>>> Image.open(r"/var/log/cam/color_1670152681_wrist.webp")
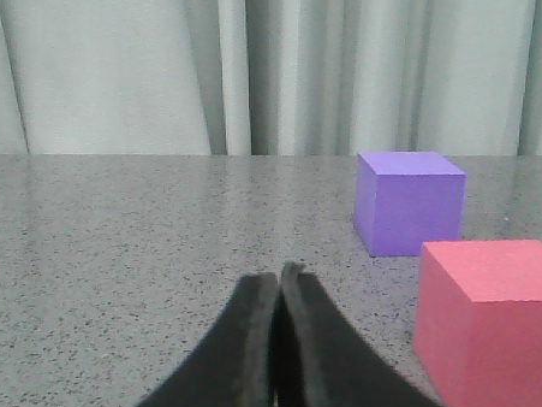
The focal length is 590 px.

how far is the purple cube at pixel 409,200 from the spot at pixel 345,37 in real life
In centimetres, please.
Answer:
31.7cm
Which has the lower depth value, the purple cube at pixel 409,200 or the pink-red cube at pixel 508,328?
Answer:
the pink-red cube
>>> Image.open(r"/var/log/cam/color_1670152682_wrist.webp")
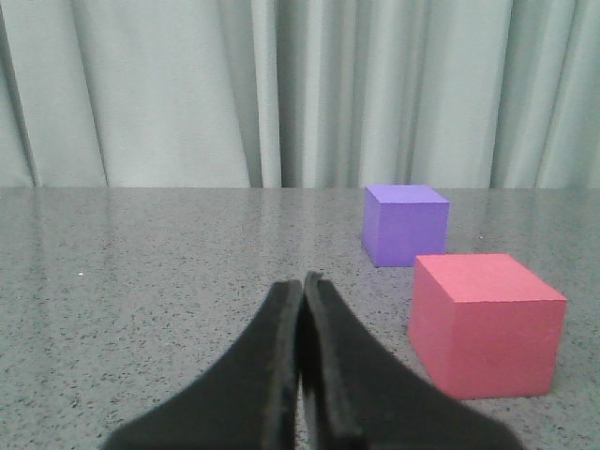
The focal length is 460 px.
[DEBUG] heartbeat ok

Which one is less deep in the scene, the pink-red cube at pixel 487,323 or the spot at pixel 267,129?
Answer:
the pink-red cube at pixel 487,323
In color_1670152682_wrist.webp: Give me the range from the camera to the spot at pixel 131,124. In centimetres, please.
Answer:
62.7cm
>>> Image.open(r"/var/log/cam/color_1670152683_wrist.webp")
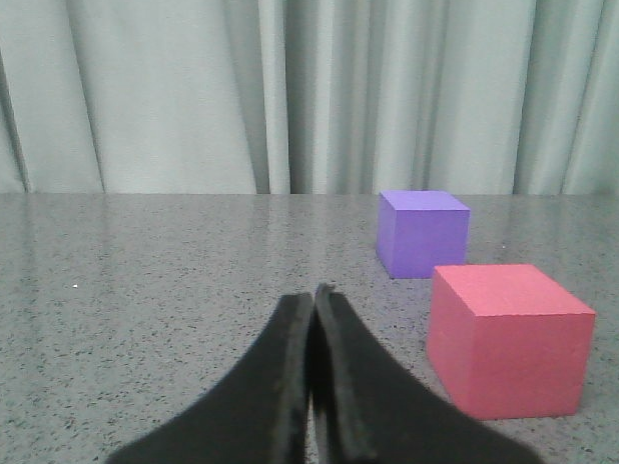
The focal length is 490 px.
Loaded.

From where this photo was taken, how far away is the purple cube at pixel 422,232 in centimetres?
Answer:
39.7cm
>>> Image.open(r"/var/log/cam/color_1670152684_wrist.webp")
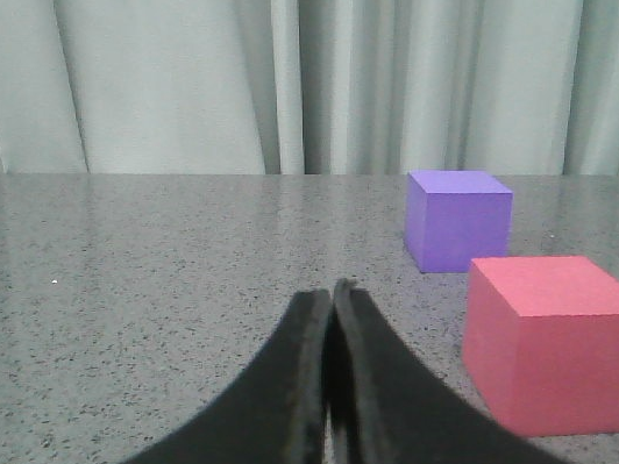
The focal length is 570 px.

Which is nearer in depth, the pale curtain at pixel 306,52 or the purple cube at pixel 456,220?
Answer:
the purple cube
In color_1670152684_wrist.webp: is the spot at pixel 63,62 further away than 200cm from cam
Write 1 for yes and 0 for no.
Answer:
0
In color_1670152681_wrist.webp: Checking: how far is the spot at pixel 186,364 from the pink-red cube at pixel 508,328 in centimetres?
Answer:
19.0cm
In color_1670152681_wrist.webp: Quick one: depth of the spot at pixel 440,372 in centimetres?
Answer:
27.2cm
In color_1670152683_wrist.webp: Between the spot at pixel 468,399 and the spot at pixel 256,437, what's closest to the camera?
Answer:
the spot at pixel 256,437
